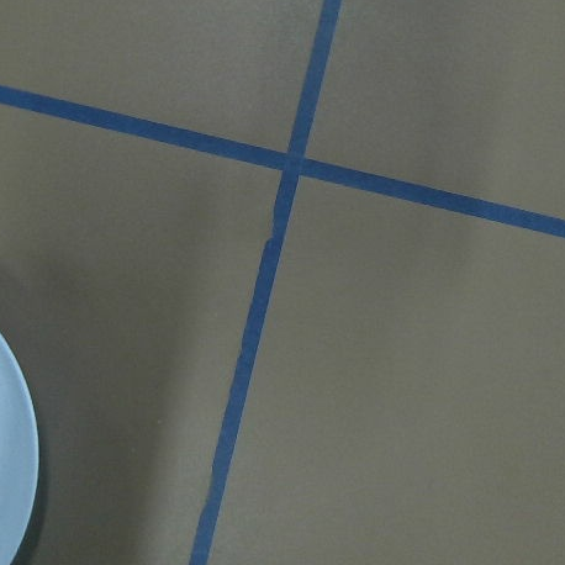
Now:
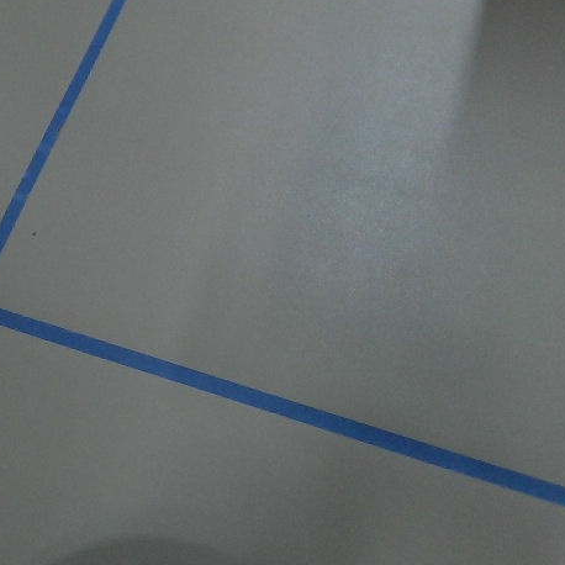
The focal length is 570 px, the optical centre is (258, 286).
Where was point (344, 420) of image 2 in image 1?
[21, 92]
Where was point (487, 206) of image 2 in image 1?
out of view
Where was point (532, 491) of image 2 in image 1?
[202, 147]
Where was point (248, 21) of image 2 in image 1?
out of view
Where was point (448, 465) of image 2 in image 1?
[123, 129]
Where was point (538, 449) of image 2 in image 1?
[210, 108]
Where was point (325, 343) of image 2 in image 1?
out of view
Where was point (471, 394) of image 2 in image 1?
[148, 58]
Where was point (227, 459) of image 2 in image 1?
out of view
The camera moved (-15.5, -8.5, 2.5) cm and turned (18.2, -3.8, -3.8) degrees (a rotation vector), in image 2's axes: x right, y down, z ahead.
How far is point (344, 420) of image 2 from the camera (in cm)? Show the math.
Match in image 1: (21, 92)
Lens distortion: small
With the camera's turn undone = (21, 92) rotated by (-18.2, 3.8, 3.8) degrees = (83, 270)
Shift in x = 83 - 344 = -261 px
Pixels from centre = 83 - 258 = -175 px
Depth = (focal length * move right - pixels from centre * move ahead) / shift = (570 * (-15.5) - (-175) * 2.5) / (-261) = (-8835 - (-437.5)) / (-261) = -8397.5 / (-261) = 32.2 cm
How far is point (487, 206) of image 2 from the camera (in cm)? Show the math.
Match in image 1: out of view, so can't triangulate
Estimated depth ≈ 35.4 cm
